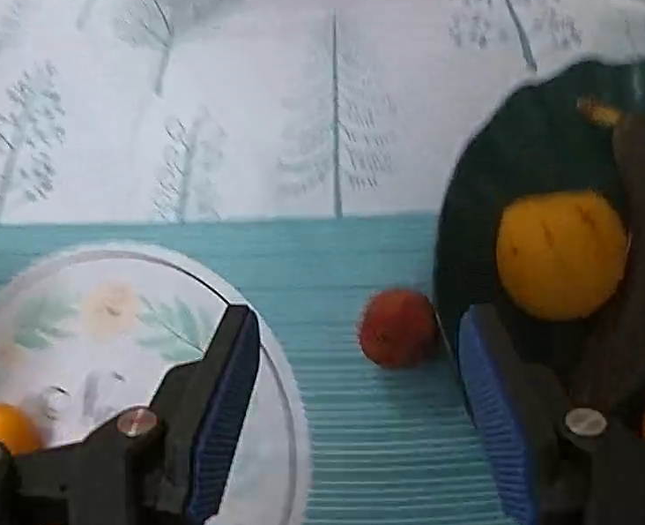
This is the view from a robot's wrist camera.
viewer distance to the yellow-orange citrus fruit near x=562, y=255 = 18 cm
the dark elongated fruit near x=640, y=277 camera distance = 19 cm
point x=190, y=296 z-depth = 25 cm
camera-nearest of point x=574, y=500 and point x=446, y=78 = point x=574, y=500
